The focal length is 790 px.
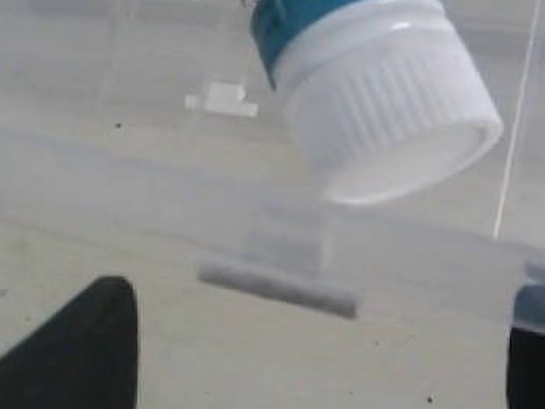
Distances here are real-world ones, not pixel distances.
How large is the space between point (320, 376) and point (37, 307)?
0.427 feet

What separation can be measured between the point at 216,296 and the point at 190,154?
0.06 m

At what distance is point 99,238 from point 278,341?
3.86 inches

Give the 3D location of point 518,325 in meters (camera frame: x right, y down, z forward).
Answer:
(0.036, 0.017, 0.114)

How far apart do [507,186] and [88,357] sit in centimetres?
25.9

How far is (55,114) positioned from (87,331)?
0.869 feet

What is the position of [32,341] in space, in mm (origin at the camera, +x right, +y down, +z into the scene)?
(-27, 15, 95)

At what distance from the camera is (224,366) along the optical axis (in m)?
0.33

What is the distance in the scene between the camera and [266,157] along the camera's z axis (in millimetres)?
338

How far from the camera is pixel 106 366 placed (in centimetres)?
10.1

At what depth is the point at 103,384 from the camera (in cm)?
10.1

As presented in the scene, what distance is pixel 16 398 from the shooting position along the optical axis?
85 mm

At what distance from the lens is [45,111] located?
35.0 centimetres

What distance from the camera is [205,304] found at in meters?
0.34

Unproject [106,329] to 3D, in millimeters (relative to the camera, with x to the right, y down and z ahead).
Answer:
(-20, 15, 102)

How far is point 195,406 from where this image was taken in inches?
12.91

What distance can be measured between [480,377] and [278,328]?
0.269 feet

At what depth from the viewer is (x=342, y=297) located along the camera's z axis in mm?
329
